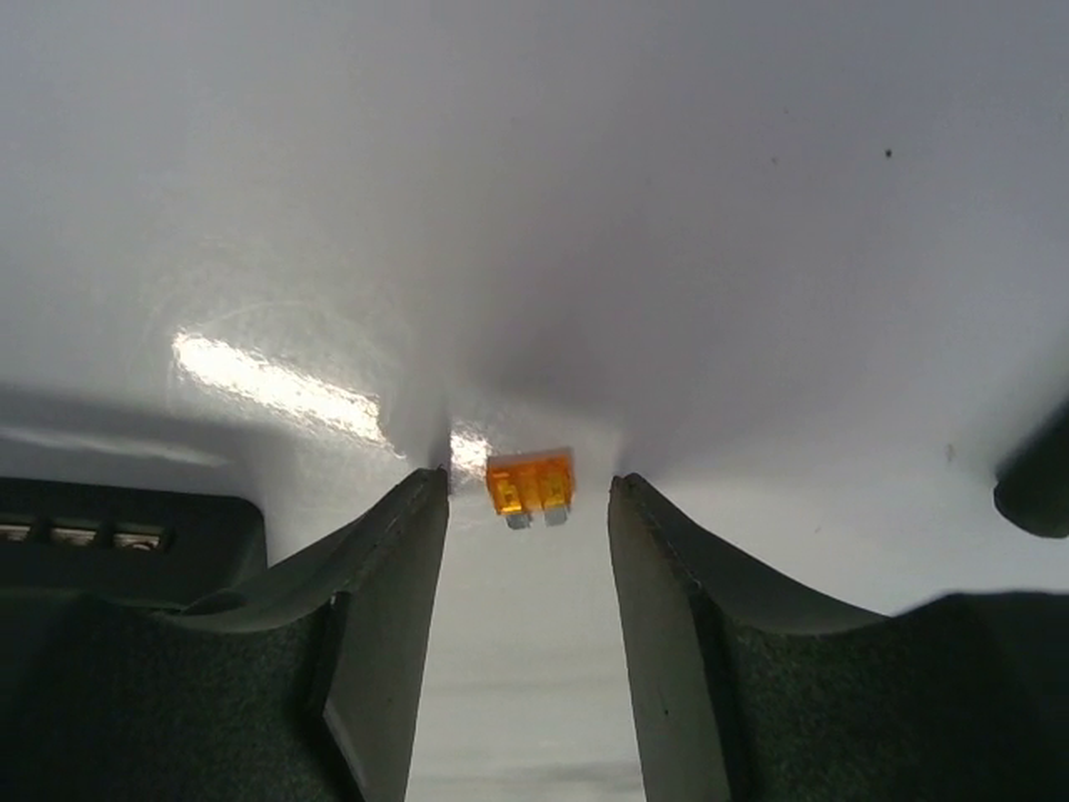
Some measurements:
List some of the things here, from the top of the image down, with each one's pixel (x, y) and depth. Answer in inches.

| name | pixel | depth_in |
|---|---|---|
| small orange connector | [520, 487] | 5.9 |
| black power strip | [126, 545] | 5.3 |

